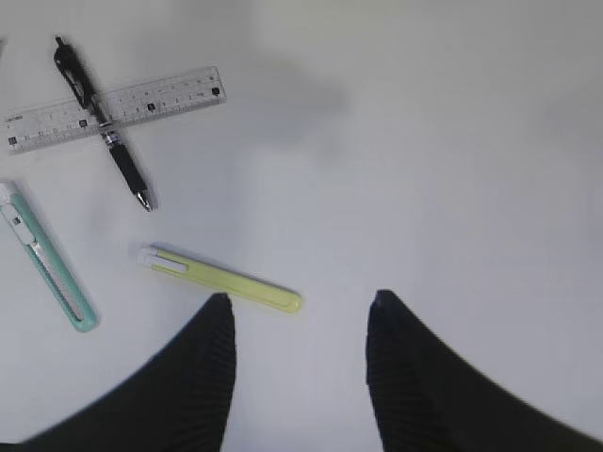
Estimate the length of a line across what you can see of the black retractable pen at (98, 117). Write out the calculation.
Physical span ≈ 13.9 cm
Endpoints: (58, 46), (150, 210)
Apparent span = sqrt((150 - 58)^2 + (210 - 46)^2) = 188 px
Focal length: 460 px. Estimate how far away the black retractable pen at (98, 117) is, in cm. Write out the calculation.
Distance = focal length * physical span / apparent span = 460 * 13.9 / 188 = 34.0 cm
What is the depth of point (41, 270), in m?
0.347
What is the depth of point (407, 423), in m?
0.084
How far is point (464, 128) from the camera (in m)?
0.367
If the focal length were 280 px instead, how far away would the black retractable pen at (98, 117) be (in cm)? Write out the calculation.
Distance = focal length * physical span / apparent span = 280 * 13.9 / 188 = 20.7 cm
